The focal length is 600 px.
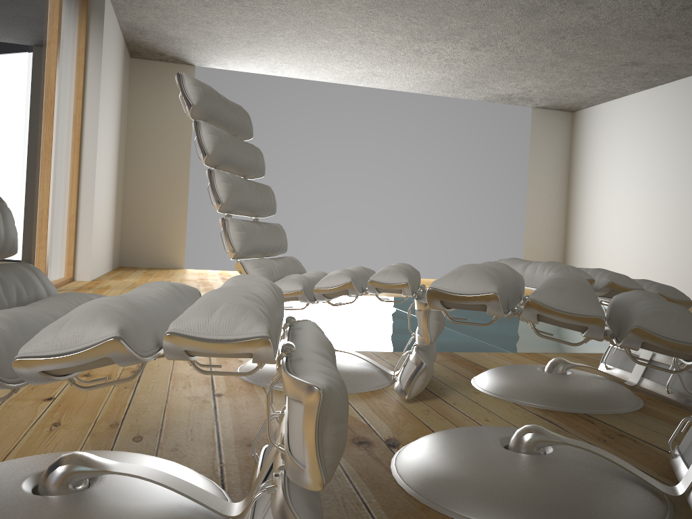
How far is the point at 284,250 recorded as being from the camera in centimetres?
234

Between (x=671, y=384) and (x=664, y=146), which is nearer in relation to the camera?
(x=671, y=384)

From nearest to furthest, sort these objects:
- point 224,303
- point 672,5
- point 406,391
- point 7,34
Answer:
point 224,303, point 406,391, point 7,34, point 672,5

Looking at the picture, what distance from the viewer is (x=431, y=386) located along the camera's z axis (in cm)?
199

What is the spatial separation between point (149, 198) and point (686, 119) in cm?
613

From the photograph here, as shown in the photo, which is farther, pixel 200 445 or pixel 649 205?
pixel 649 205

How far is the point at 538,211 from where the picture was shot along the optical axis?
841cm

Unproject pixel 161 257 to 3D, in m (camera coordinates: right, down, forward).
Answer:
(-2.20, 0.19, 7.15)

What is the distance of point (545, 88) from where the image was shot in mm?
7321

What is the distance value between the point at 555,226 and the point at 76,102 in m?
6.37

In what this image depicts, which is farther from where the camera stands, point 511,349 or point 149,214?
point 149,214

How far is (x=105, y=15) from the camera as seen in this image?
5016 millimetres

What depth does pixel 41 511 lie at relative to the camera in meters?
0.85

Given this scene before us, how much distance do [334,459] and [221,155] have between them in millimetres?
1390

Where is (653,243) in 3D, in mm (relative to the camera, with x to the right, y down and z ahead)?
(3544, 24, 6897)

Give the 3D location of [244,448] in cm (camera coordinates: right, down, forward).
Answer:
(-22, 46, 132)

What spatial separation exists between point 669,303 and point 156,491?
90 centimetres

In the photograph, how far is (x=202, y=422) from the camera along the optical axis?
4.87 feet

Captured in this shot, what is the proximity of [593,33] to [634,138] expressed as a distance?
236cm

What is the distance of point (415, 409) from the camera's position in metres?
1.70

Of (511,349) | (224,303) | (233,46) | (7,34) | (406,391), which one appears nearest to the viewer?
(224,303)

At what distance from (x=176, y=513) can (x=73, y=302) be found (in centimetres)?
39

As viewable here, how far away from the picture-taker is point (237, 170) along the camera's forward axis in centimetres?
216
